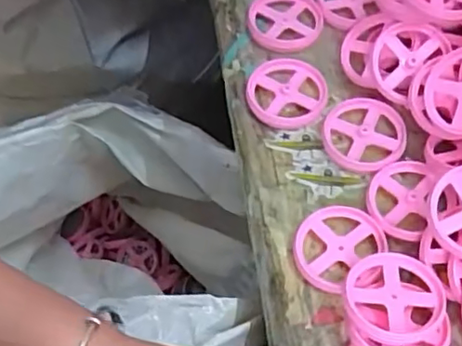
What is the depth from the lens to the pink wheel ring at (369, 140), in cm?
45.6
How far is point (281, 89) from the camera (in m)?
0.47
